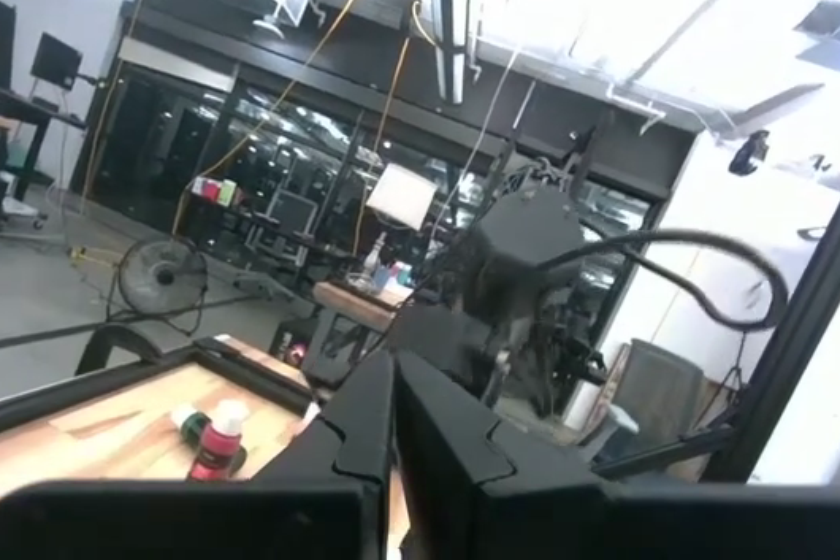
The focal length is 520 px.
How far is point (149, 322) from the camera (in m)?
2.995
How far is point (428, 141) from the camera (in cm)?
383.2
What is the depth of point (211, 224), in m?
3.924
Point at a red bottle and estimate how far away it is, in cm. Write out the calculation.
Pixel: (221, 435)
Edges: (201, 435), (240, 448)
Size in pixels = sqrt((240 - 201)^2 + (448 - 435)^2) = 41 px
Actual size: about 3.6 cm
Depth = focal length * actual size / size in pixels = 520 * 3.6 / 41 = 45.7 cm
